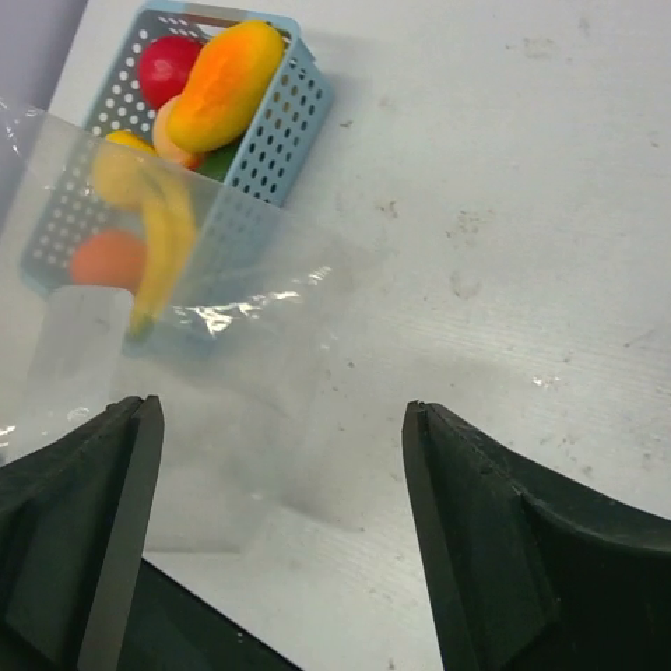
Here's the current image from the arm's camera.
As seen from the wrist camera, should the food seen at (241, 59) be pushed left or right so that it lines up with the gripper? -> Right
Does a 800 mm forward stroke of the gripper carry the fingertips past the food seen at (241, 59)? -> Yes
